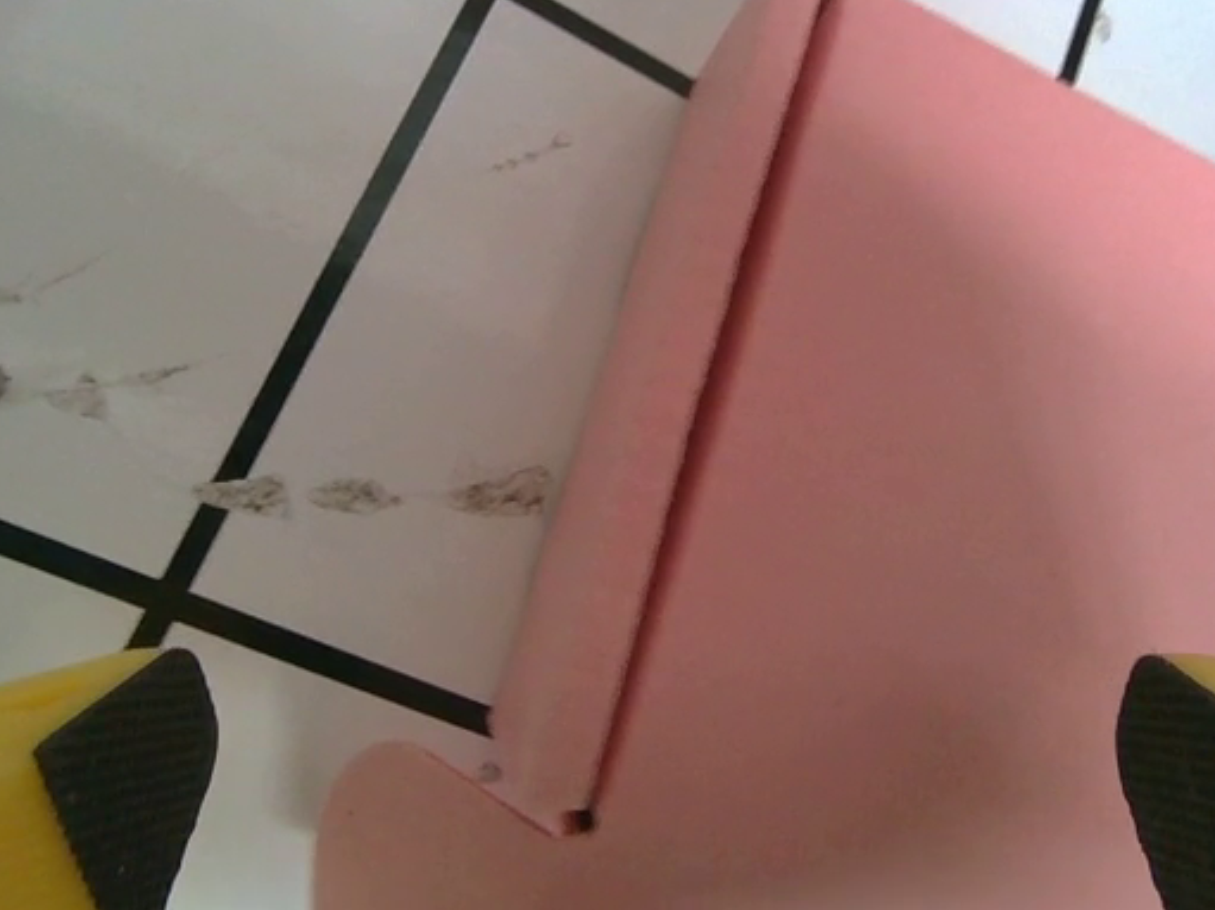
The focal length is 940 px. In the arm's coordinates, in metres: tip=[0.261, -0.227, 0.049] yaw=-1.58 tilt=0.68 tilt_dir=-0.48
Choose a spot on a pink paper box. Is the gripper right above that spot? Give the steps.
Pink paper box: at (992, 402)
Going straight down, the gripper lands at: (638, 679)
Offset right in the picture: about 0.046 m
Offset up in the picture: about 0.031 m
Picture right, in the arm's axes = (cos(yaw), sin(yaw)) = (cos(-1.58), sin(-1.58)) = (-0.009, -1.000)
Picture up, in the arm's axes = (-sin(yaw), cos(yaw)) = (1.000, -0.009)
Move = offset right * picture right + offset up * picture up = 0.046 * (-0.009, -1.000) + 0.031 * (1.000, -0.009) = (0.031, -0.046) m
Target = tip + move = (0.261, -0.227) + (0.031, -0.046) = (0.292, -0.273) m
Length of the move = sqrt(0.031^2 + (-0.046)^2) = 0.055 m
Lined up (within 0.02 m)? 0.055 >= 0.02, so no
